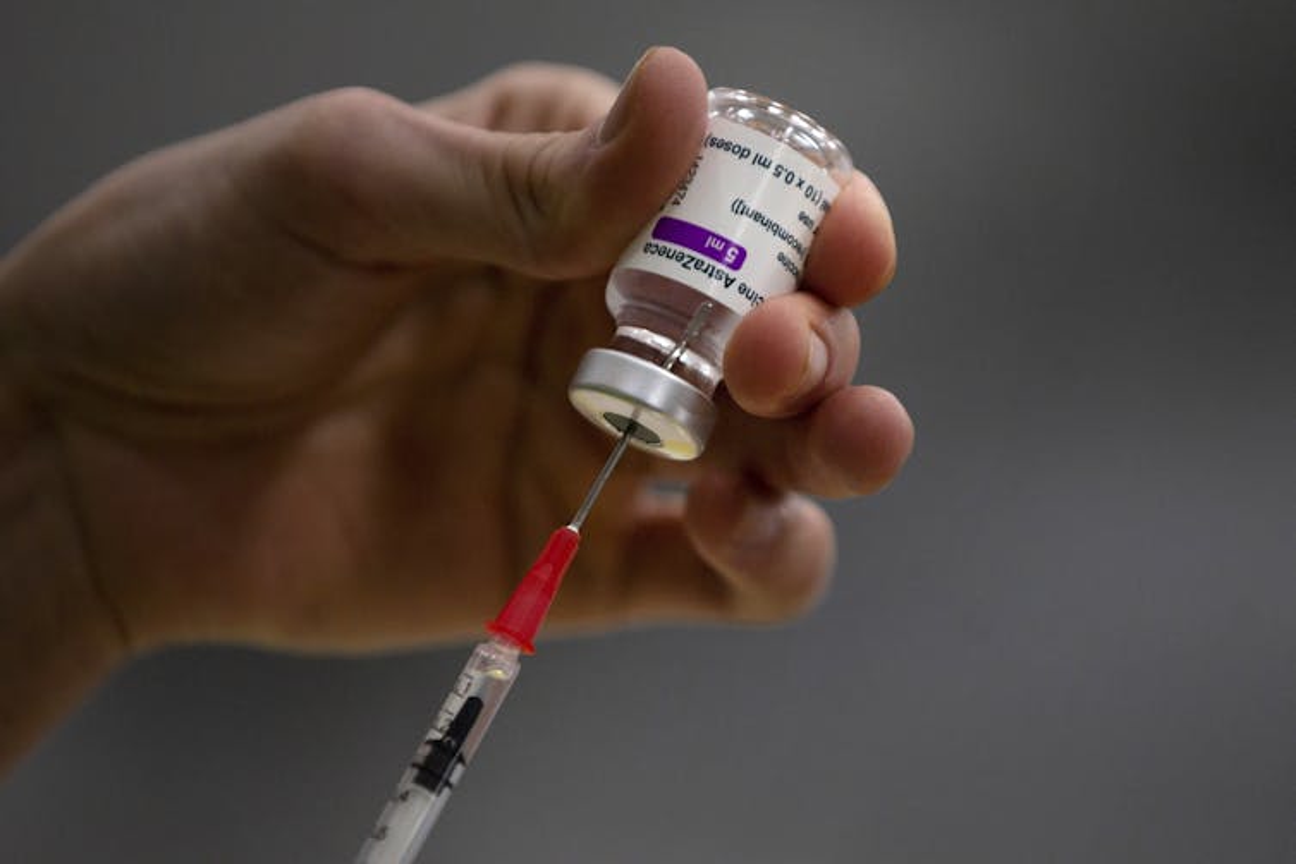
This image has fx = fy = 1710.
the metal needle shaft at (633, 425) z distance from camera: 23.1 cm
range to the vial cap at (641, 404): 22.0 cm
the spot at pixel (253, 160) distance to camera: 26.3 cm
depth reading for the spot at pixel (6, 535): 29.1 cm
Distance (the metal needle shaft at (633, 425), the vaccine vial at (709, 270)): 2.5 cm
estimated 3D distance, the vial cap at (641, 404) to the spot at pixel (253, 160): 8.3 cm
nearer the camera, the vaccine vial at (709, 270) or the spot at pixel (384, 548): the vaccine vial at (709, 270)
